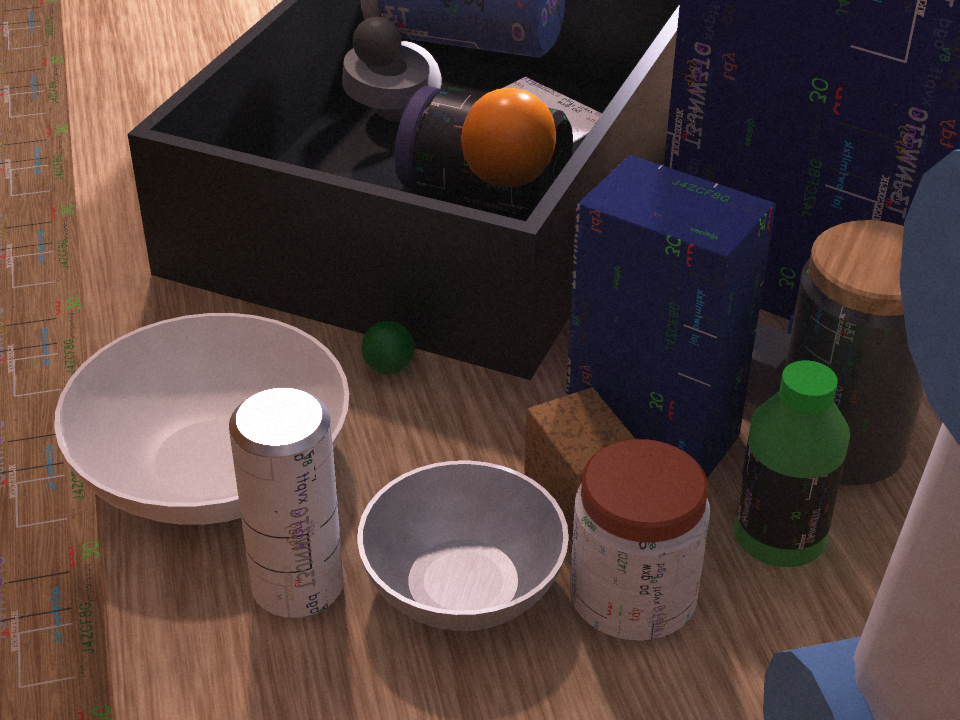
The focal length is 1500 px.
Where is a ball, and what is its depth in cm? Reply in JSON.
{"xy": [387, 347], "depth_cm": 99.0}
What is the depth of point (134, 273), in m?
1.101
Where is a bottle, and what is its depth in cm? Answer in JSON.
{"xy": [792, 469], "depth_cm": 83.2}
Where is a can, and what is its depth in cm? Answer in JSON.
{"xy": [288, 501], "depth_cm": 78.5}
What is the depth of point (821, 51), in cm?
93.2
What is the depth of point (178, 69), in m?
1.336
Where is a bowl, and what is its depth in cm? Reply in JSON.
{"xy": [182, 410], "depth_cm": 97.7}
